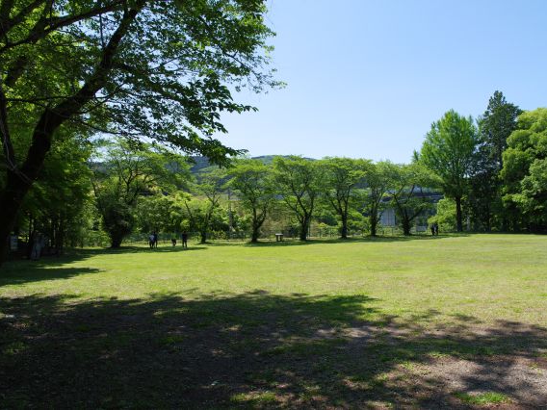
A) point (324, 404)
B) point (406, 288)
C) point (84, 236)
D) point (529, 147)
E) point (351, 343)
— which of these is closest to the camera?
point (324, 404)

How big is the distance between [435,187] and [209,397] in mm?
48279

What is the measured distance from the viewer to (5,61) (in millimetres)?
6373

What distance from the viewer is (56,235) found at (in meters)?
24.3

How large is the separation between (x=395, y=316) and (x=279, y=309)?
2081mm

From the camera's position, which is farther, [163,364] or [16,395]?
[163,364]

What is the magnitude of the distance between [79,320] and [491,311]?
6.99 m

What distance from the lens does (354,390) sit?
3541 millimetres

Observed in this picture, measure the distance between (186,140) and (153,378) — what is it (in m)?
3.83

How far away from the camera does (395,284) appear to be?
31.4 feet

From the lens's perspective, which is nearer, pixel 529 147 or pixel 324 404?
pixel 324 404

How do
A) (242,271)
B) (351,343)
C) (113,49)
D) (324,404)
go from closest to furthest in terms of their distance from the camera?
(324,404) < (351,343) < (113,49) < (242,271)

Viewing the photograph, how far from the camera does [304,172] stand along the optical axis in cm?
4008

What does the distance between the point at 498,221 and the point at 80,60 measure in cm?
5770

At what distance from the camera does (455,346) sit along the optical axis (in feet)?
15.3

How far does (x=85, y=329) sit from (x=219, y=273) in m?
6.93

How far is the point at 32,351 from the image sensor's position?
5003 millimetres

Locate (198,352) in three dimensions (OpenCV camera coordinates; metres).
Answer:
(-0.94, 1.86, 4.88)

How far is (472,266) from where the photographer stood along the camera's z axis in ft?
41.8

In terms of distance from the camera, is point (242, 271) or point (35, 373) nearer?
point (35, 373)

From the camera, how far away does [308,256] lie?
19.1 m

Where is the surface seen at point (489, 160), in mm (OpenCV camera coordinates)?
(29623, -6136, 52922)

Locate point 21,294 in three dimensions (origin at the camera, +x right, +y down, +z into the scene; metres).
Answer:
(-5.88, 2.10, 9.07)
